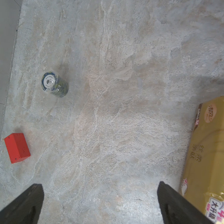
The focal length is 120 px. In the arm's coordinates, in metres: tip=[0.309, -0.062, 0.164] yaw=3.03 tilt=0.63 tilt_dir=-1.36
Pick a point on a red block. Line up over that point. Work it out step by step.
Red block: at (17, 147)
Spot straight below the gripper: (118, 154)
Gap right in the image ≈ -0.219 m
Gap up in the image ≈ 0.011 m
Image right, in the arm's axes = (cos(yaw), sin(yaw)) = (cos(3.03), sin(3.03)) = (-0.994, 0.111)
Image up, in the arm's axes = (-sin(yaw), cos(yaw)) = (-0.111, -0.994)
Move = gap right * image right + gap up * image up = -0.219 * (-0.994, 0.111) + 0.011 * (-0.111, -0.994) = (0.216, -0.035) m
Target = tip + move = (0.309, -0.062) + (0.216, -0.035) = (0.525, -0.097) m
Length of the move = sqrt(0.216^2 + (-0.035)^2) = 0.219 m
Lined up before moving (within 0.02 m)? 0.219 >= 0.02, so no
